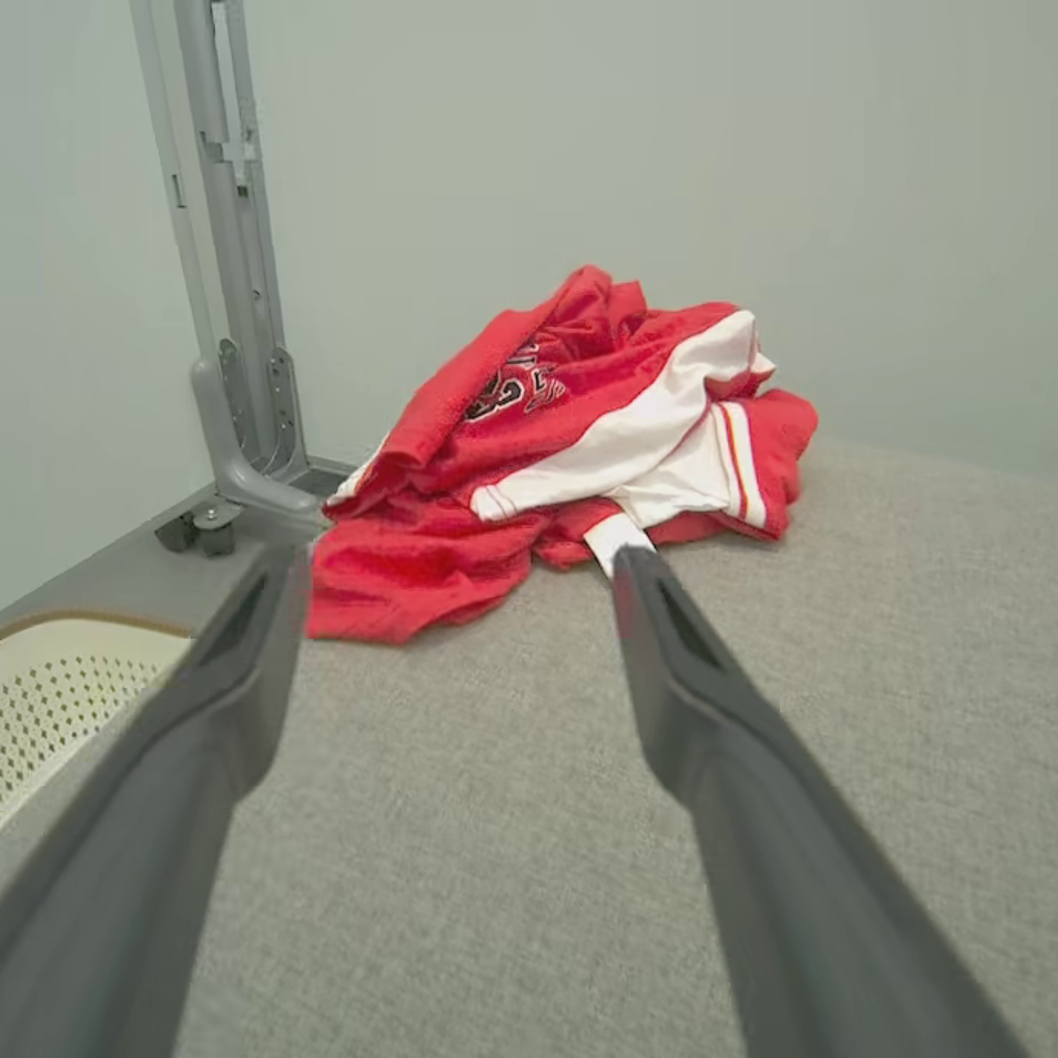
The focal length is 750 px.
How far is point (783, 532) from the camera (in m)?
0.343
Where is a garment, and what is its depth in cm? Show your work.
Position in the image: (602, 435)
Endpoints: (504, 312), (574, 564)
Size in pixels = √((574 − 504)² + (564 − 312)²) = 262 px
True size ≈ 12.7 cm
Depth = focal length × true size / size in pixels = 750 × 12.7 / 262 = 36.4 cm
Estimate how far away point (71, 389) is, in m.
0.801
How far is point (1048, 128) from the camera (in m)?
0.563
